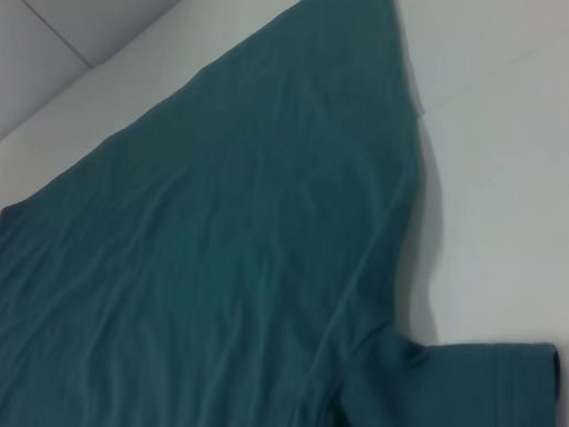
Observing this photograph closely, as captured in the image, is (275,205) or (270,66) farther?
(270,66)

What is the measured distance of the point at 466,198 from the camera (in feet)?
1.081

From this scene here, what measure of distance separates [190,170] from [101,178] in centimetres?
17.3

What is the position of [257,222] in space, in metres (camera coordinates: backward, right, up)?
(-0.437, -0.018, -0.006)

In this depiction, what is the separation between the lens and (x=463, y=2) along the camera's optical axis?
44.8 centimetres

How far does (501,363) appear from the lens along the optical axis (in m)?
0.258

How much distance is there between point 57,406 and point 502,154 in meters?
0.328

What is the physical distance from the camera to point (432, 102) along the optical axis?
399 mm

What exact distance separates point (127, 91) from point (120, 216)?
294 mm

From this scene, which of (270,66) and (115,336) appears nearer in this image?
(115,336)

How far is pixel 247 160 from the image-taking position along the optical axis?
19.90 inches

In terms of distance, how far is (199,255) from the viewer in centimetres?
46.1

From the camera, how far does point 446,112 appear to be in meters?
0.385

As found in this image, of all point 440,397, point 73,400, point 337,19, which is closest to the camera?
point 440,397

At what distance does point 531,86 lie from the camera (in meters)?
0.352

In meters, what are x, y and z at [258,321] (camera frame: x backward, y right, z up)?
(-0.369, -0.014, -0.060)

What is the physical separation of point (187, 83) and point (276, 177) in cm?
28.2

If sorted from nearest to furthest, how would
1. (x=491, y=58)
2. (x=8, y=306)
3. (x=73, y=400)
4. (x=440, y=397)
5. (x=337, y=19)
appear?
(x=440, y=397) < (x=491, y=58) < (x=73, y=400) < (x=337, y=19) < (x=8, y=306)

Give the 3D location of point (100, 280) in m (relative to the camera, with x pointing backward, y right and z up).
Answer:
(-0.540, -0.148, -0.054)

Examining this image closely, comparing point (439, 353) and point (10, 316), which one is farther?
point (10, 316)

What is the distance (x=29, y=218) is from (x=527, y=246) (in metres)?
0.614

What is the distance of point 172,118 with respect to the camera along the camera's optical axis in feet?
2.189

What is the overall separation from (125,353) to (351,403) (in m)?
0.209
